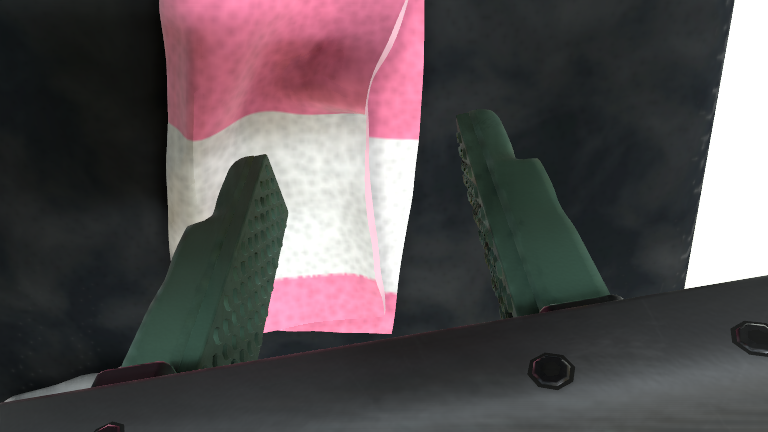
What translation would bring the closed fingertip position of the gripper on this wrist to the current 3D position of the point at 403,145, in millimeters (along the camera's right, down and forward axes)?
(12, -15, 74)

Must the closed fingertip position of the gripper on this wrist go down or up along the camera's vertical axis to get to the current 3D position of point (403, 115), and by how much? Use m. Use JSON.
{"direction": "up", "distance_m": 0.026}

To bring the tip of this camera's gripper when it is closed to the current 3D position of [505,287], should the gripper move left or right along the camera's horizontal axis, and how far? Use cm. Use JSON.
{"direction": "right", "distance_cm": 2.5}

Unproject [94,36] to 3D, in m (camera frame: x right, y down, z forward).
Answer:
(-0.109, -0.067, 0.210)

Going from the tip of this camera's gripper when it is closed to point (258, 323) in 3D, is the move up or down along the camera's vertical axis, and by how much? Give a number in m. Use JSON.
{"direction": "down", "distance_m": 0.036}

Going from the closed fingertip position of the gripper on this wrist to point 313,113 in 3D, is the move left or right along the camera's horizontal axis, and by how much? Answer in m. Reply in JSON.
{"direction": "left", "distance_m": 0.022}

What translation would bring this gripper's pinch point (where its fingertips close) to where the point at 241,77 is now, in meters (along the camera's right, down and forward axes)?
(-0.046, -0.035, 0.045)

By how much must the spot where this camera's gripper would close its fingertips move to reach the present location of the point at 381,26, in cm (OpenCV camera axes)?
(0.4, -5.3, 4.3)

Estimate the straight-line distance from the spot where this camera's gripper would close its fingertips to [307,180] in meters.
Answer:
0.08

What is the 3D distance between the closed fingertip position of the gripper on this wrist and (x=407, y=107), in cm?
7.5

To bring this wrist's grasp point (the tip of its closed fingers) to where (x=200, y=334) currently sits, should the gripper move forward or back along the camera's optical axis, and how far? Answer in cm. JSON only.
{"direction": "back", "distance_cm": 5.7}

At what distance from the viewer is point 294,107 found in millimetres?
211

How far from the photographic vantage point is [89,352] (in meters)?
0.27

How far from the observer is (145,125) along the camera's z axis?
0.23m

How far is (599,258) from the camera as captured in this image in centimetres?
25.8

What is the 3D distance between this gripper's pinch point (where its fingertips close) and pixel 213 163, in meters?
0.08

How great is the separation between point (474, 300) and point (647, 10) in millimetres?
142

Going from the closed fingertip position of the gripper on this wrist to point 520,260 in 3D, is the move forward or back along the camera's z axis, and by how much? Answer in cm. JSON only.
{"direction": "back", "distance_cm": 5.9}

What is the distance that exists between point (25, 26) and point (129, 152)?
0.06 m

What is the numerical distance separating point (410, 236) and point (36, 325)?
183 mm
